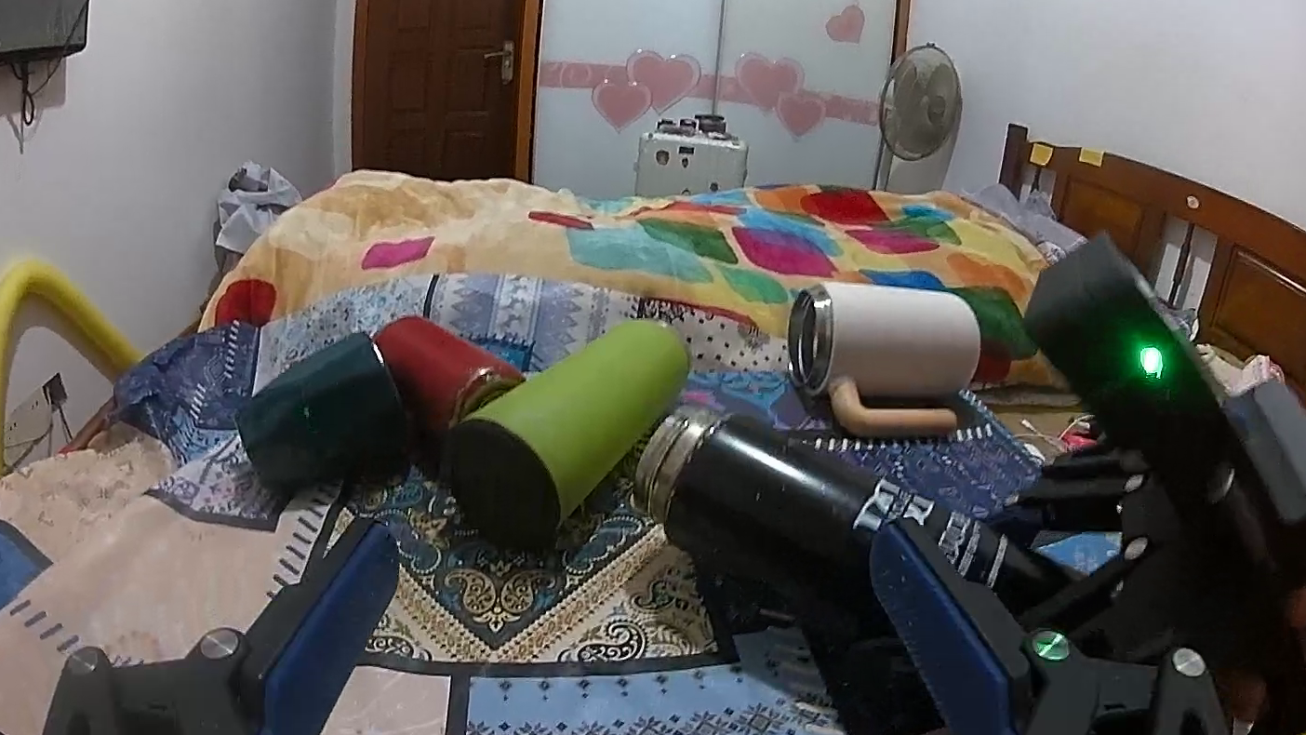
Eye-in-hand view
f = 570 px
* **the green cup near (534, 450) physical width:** 6.0 cm.
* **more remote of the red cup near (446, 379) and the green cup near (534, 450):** The red cup.
